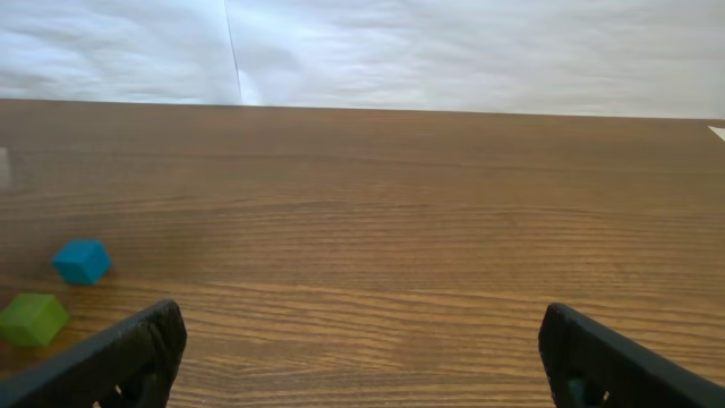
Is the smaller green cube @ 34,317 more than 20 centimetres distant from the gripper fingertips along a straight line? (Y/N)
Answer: Y
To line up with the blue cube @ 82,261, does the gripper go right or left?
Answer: left
